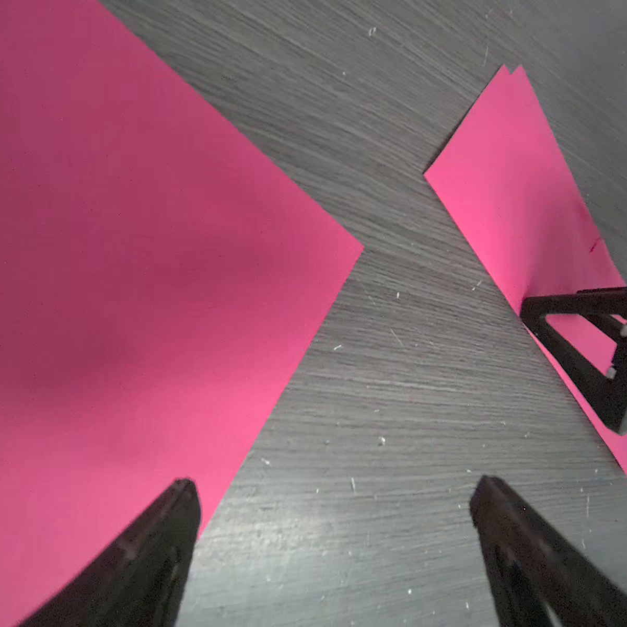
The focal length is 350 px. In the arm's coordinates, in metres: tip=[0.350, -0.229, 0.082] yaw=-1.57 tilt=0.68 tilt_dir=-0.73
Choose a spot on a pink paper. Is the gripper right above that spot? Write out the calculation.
Pink paper: at (500, 177)
Going straight down, the gripper lands at: (260, 430)
Gap right in the picture ~ 0.152 m
Gap up in the picture ~ 0.125 m
Picture right, in the arm's axes = (cos(yaw), sin(yaw)) = (cos(-1.57), sin(-1.57)) = (0.001, -1.000)
Picture up, in the arm's axes = (-sin(yaw), cos(yaw)) = (1.000, 0.001)
Move = gap right * picture right + gap up * picture up = 0.152 * (0.001, -1.000) + 0.125 * (1.000, 0.001) = (0.125, -0.152) m
Target = tip + move = (0.350, -0.229) + (0.125, -0.152) = (0.475, -0.381) m
Length of the move = sqrt(0.125**2 + (-0.152)**2) = 0.197 m
Lined up (within 0.02 m)? 0.197 >= 0.02, so no
